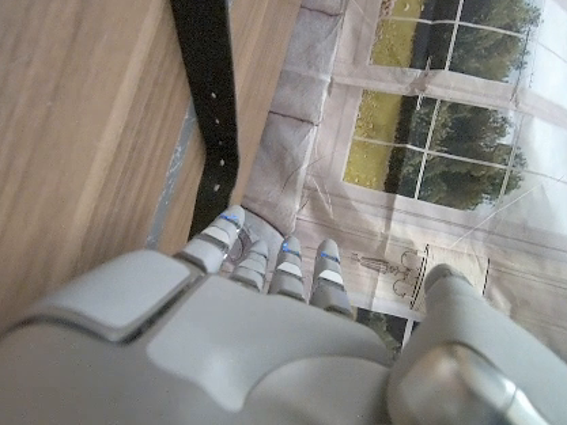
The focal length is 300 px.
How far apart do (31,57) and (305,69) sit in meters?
0.48

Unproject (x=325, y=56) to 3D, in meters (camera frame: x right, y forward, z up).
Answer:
(0.077, 0.544, 0.254)

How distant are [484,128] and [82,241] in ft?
1.79

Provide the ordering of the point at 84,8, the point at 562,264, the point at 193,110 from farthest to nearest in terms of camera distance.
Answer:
the point at 562,264, the point at 193,110, the point at 84,8

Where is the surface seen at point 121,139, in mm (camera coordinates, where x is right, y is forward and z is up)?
(-90, 180, 38)

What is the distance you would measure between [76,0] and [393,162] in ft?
1.50

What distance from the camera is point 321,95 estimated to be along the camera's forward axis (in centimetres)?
53.8

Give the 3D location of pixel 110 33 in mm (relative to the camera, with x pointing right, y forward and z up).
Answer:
(-81, 154, 78)

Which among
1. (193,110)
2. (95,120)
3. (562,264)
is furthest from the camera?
(562,264)

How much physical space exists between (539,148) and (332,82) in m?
0.35

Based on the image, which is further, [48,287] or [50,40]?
[48,287]

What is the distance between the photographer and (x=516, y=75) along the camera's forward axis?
0.47 m

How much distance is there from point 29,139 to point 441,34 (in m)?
0.57

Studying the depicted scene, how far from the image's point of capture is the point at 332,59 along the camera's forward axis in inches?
21.35

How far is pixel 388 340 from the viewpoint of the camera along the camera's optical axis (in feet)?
1.66

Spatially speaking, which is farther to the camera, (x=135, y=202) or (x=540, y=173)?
(x=540, y=173)

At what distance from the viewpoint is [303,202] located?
52.7 centimetres

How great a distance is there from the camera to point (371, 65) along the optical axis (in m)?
0.53

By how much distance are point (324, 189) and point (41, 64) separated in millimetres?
428

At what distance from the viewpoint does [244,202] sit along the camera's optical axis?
0.53 metres

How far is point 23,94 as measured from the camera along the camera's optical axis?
0.12m

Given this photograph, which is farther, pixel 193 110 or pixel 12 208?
pixel 193 110

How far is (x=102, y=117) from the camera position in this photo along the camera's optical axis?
0.16 metres
